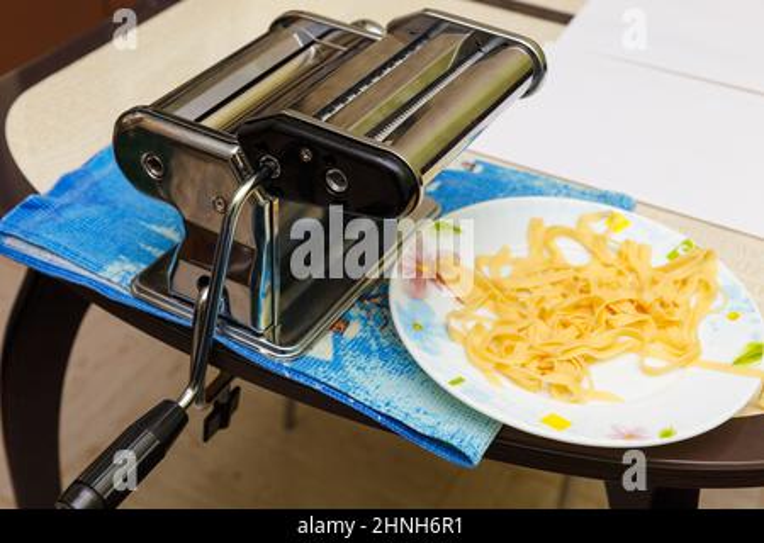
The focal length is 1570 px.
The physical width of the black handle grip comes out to 0.023 meters.
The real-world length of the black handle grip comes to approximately 0.080 meters.
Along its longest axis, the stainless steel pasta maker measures 0.331 meters.
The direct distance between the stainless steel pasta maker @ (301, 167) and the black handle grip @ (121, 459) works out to 0.169 meters.
